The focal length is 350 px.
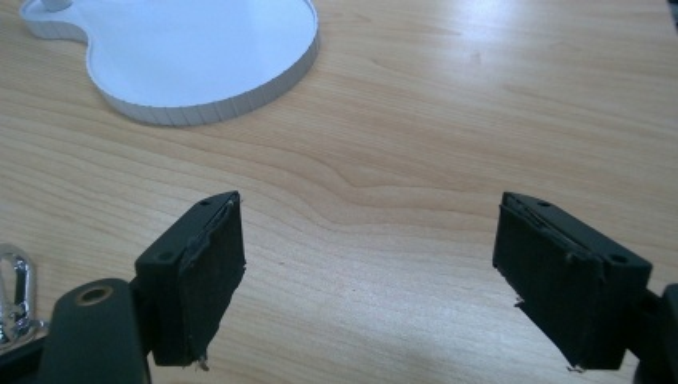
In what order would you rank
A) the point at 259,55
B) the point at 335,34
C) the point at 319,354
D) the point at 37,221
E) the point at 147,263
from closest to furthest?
1. the point at 147,263
2. the point at 319,354
3. the point at 37,221
4. the point at 259,55
5. the point at 335,34

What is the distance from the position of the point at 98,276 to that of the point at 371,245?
0.135 metres

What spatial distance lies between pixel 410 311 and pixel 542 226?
0.297 feet

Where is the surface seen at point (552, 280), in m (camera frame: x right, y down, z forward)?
(0.045, 0.019, 0.073)

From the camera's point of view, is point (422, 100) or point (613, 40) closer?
point (422, 100)

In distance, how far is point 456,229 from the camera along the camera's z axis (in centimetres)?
17.6

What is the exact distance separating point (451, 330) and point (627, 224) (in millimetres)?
109

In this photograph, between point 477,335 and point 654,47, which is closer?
point 477,335

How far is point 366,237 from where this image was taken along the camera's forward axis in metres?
0.175

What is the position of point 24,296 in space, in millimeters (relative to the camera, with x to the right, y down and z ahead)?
(-143, 48, 158)

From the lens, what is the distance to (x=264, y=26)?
0.857 feet

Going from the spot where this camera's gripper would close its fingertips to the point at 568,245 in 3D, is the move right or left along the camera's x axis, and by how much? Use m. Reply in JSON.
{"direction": "right", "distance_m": 0.038}

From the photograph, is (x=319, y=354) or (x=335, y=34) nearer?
(x=319, y=354)

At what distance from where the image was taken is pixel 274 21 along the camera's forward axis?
0.867 ft

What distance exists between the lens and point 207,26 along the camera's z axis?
0.265m

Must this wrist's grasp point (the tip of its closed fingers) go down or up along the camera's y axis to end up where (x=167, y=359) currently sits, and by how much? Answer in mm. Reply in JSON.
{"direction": "down", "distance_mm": 26}

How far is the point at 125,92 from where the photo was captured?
8.83 inches

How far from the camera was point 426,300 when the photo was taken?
0.515ft

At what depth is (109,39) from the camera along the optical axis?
0.261m

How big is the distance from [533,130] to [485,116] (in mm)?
29

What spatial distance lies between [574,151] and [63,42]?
0.383 m

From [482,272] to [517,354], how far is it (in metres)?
0.036

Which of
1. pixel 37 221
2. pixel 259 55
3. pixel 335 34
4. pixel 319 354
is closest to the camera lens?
pixel 319 354

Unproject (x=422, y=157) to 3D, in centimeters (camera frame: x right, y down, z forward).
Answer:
(4.9, -2.0, 20.2)

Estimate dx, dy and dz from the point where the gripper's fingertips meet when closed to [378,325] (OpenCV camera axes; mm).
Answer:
(9, 52, 39)

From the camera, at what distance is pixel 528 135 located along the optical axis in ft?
0.684

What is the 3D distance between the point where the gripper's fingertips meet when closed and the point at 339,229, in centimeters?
6.7
